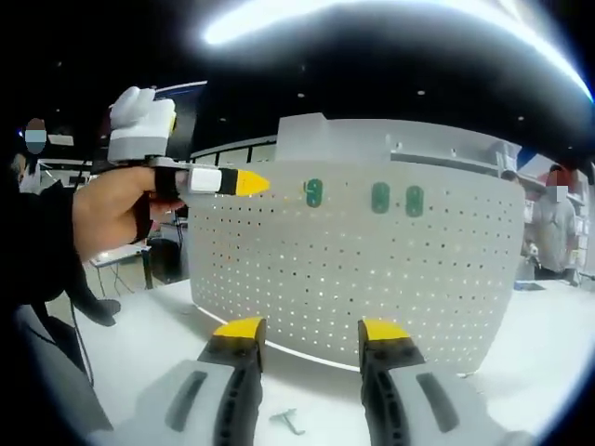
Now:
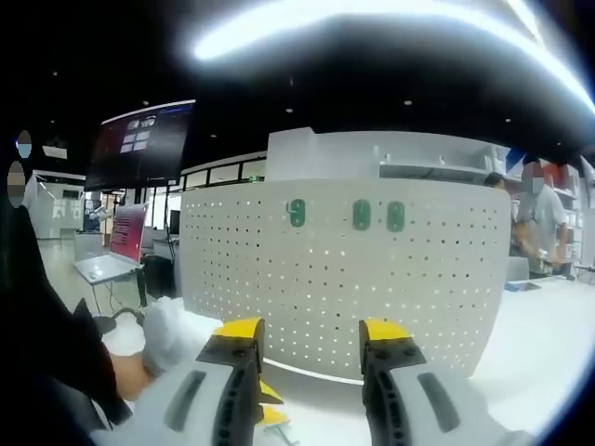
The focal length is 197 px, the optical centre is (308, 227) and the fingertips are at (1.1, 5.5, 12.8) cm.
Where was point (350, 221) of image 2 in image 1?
[368, 203]
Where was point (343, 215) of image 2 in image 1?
[362, 196]
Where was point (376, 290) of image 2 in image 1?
[391, 276]
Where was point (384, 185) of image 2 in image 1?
[404, 168]
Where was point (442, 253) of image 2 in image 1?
[458, 241]
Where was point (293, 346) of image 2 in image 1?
[302, 330]
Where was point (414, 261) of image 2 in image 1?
[431, 248]
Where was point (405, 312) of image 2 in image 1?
[419, 300]
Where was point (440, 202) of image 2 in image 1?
[458, 190]
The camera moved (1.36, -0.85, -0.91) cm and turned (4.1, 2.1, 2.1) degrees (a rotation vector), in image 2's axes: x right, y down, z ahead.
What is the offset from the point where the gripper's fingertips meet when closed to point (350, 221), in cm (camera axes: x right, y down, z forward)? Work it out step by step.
Same point in image 1: (368, 203)
Lens distortion: small
Without the rotation = (368, 203) rotated by (-4.1, -2.1, -2.1) degrees = (359, 215)
Disparity in x = 359 - 350 = 9 px, too small to triangulate
Depth by eye ~ 29.1 cm
Right of the camera = (x - centre x) * depth / focal length = (350 - 308) * 29.1 / 197 = 6.2 cm
Down from the camera = (y - centre y) * depth / focal length = (221 - 227) * 29.1 / 197 = -0.9 cm
Offset = (right, down, depth) - fingertips = (6.2, -0.9, 29.1) - (1.1, 5.5, 12.8) = (5.1, -6.4, 16.3) cm
Would closing now pinch that exact spot? no
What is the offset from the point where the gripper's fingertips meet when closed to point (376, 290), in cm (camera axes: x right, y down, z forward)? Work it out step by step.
Same point in image 1: (391, 276)
Lens distortion: too large to triangulate
Depth by eye ~ 27.7 cm
Right of the camera ~ 10.3 cm
Down from the camera ~ 9.5 cm
Offset = (right, down, depth) - fingertips = (10.3, 9.5, 27.7) - (1.1, 5.5, 12.8) = (9.2, 4.0, 14.9) cm
Would closing now pinch that exact spot? no
